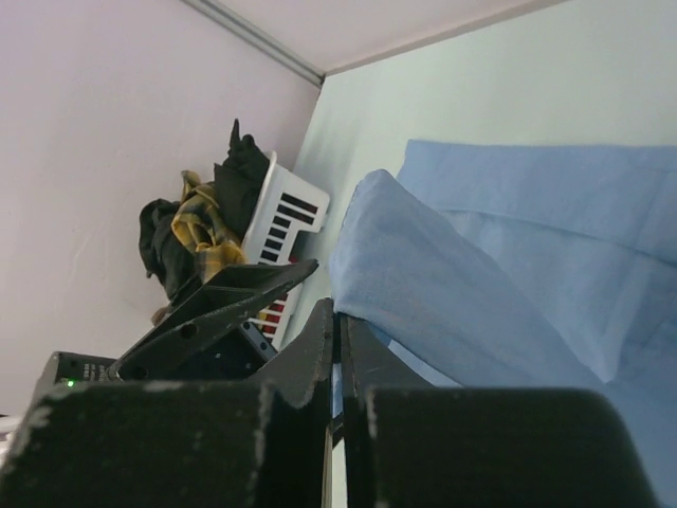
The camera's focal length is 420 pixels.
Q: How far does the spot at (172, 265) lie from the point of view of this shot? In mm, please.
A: The depth is 657 mm.
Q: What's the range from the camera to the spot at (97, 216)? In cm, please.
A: Maybe 75.6 cm.
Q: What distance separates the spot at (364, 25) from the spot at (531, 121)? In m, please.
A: Best guess: 0.370 m.
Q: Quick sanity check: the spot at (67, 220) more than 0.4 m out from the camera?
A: Yes.
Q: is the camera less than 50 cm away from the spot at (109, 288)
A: No.
